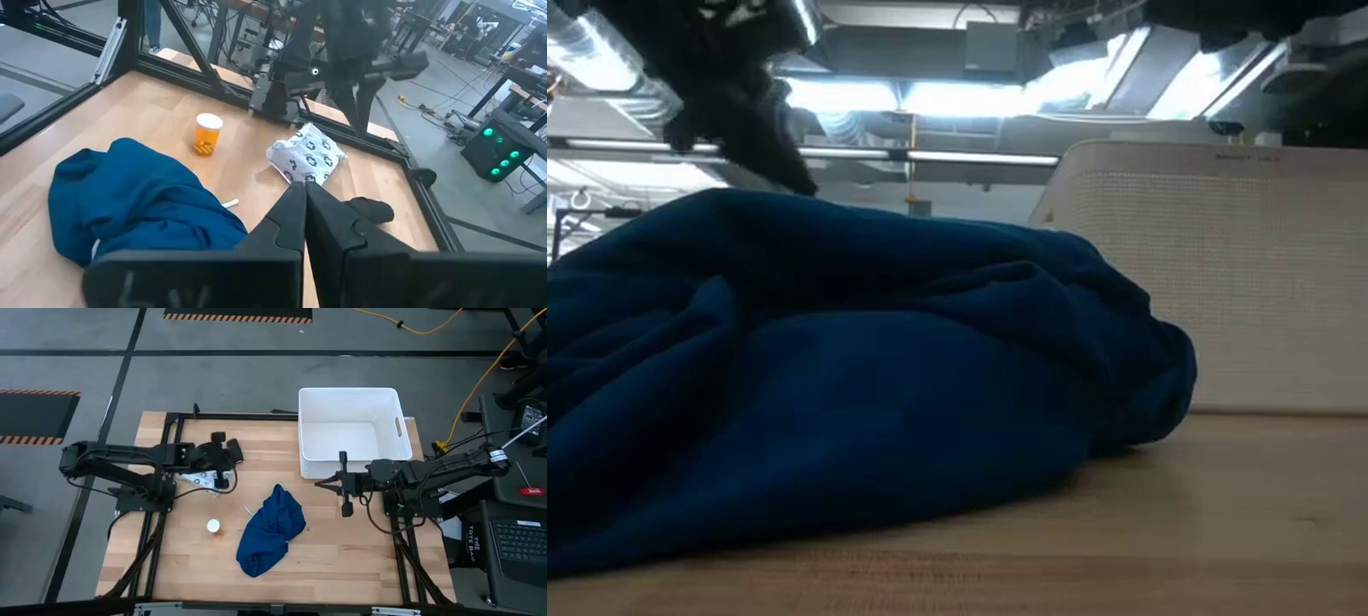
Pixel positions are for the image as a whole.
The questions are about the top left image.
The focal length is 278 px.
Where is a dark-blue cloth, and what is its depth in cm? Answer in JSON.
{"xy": [136, 206], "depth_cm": 28.9}
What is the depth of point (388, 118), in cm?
349.2
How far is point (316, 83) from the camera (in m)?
0.376
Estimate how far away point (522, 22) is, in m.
4.035
